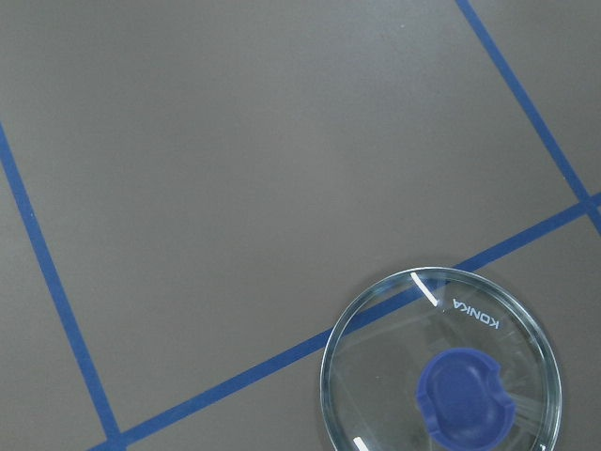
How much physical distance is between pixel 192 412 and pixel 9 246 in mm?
192

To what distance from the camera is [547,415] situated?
31.9 cm

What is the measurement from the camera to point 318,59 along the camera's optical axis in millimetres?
370

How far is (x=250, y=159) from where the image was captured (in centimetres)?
35.4

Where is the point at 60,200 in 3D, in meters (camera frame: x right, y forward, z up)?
(-0.191, 0.346, 0.021)

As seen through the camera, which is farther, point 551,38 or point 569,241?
point 551,38

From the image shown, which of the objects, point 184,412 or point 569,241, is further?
point 569,241

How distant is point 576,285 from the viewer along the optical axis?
33.9cm

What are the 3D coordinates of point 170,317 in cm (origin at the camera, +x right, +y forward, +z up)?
(-9.9, 33.1, -6.8)

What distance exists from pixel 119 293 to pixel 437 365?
0.24m

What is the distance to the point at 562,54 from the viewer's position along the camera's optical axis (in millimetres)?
373

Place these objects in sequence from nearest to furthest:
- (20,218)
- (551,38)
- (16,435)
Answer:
(16,435) → (20,218) → (551,38)

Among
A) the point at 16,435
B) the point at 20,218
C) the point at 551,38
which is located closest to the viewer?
the point at 16,435

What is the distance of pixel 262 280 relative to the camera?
13.27 inches

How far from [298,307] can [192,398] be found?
0.10 m

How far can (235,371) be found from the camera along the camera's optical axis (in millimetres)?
325

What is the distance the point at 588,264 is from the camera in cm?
34.2

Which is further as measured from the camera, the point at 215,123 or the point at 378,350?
the point at 215,123

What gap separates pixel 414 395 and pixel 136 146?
291mm

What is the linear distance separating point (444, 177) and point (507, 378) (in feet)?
0.53

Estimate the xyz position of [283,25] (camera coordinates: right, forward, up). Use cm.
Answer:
(-1.5, 37.5, 17.3)

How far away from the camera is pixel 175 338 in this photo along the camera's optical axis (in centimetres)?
32.9

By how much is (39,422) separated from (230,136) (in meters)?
0.26
